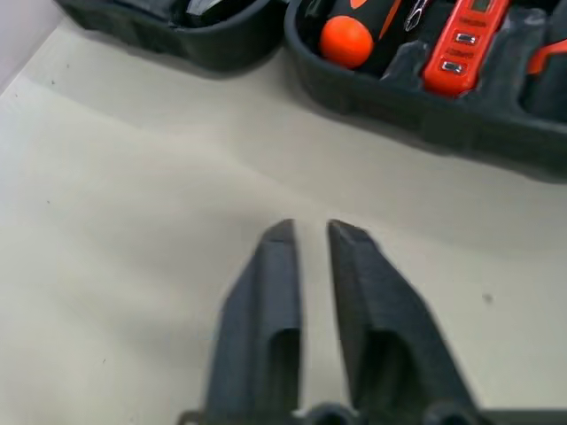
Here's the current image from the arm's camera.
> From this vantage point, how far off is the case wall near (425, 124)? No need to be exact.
Roughly 12 centimetres from the viewpoint.
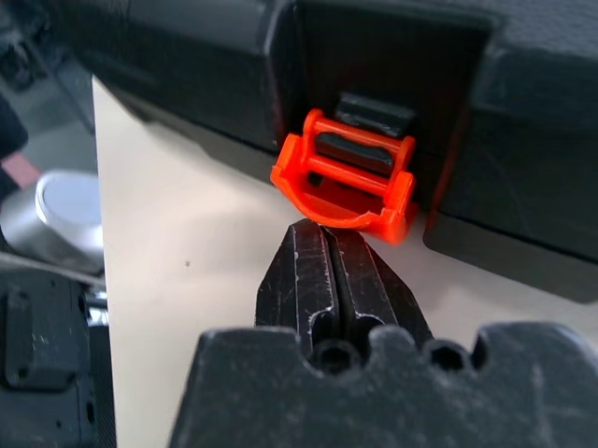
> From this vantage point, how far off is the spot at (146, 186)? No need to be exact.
Roughly 14 centimetres from the viewpoint.
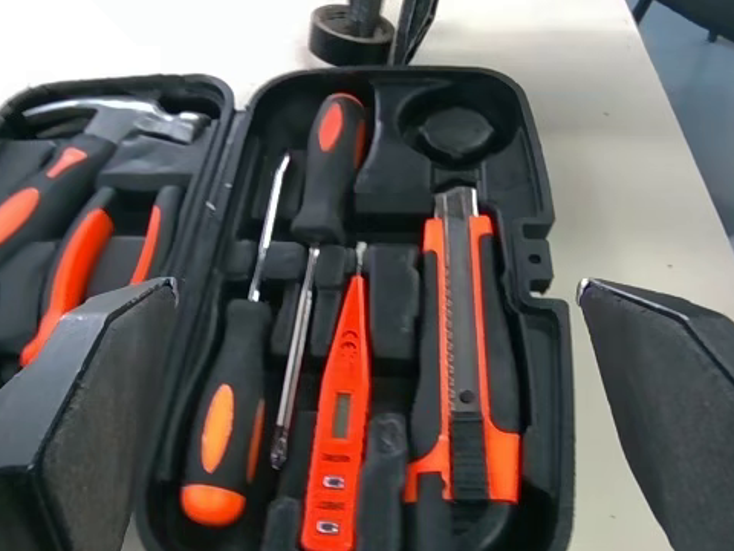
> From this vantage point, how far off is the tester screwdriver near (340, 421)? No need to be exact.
Roughly 21 centimetres from the viewpoint.
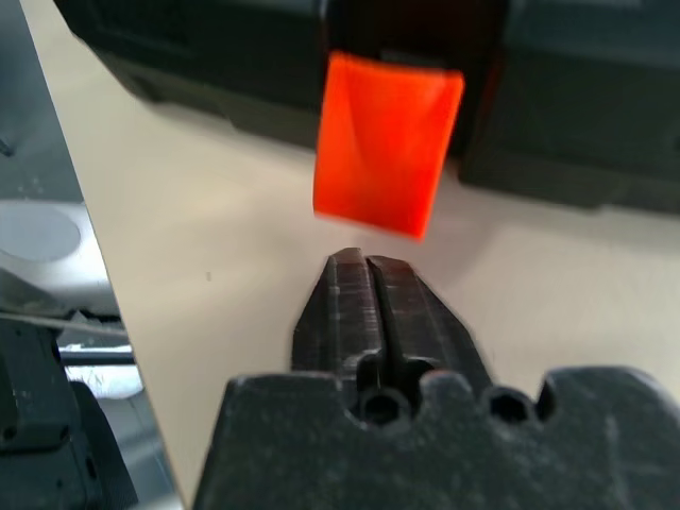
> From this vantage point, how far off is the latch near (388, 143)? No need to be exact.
Roughly 9 centimetres from the viewpoint.
